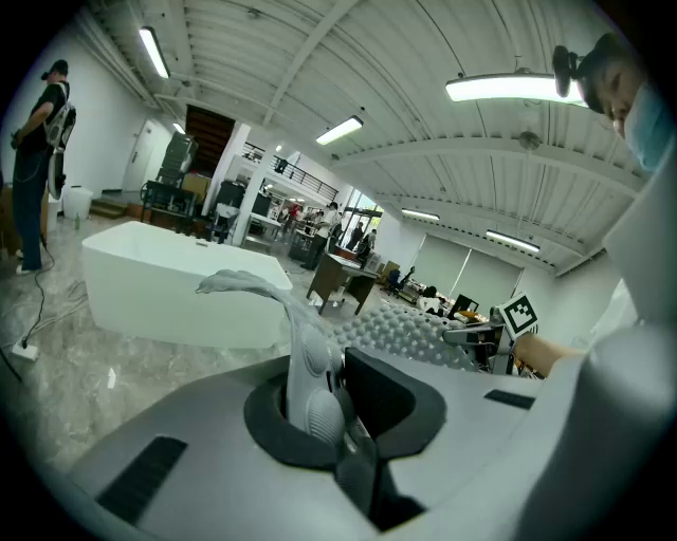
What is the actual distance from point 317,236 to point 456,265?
14.280 feet

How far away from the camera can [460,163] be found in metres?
1.76

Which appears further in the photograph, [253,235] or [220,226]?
[253,235]

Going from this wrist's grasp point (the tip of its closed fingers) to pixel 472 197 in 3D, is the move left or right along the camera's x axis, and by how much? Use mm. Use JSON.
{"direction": "right", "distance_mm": 2536}

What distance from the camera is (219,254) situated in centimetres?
110.7

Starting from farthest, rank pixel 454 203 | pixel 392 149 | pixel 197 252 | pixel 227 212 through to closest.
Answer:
1. pixel 454 203
2. pixel 227 212
3. pixel 392 149
4. pixel 197 252

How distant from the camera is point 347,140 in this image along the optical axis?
2.59 metres

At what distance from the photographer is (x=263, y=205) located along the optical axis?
351.0cm

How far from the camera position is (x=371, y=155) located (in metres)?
2.59

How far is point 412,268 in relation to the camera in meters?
4.79

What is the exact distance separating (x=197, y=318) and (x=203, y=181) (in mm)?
3318

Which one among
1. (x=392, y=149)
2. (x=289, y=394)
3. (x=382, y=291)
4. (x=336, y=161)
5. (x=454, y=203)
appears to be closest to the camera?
(x=289, y=394)

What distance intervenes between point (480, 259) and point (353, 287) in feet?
13.91

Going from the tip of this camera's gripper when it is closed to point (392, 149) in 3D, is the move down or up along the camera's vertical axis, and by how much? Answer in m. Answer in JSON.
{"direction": "up", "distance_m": 2.039}

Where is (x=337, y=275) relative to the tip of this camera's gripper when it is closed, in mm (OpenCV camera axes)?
(-24, 25, 1828)

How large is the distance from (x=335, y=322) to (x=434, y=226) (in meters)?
4.76

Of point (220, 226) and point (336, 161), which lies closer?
point (220, 226)

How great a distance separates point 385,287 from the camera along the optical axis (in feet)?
17.20

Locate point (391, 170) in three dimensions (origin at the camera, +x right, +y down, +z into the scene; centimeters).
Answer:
(113.8, -213.2, 303.4)

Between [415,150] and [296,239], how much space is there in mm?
3349

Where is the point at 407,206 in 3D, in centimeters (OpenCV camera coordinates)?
(198.2, -181.0, 422.9)

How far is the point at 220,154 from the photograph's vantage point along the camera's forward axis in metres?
3.15

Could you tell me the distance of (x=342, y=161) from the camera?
132.65 inches

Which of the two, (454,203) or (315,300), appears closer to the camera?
(315,300)

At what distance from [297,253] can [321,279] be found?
85.22 inches

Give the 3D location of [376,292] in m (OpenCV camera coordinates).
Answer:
(1.044, 0.663, 4.424)

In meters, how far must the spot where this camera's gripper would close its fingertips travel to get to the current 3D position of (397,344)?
0.28
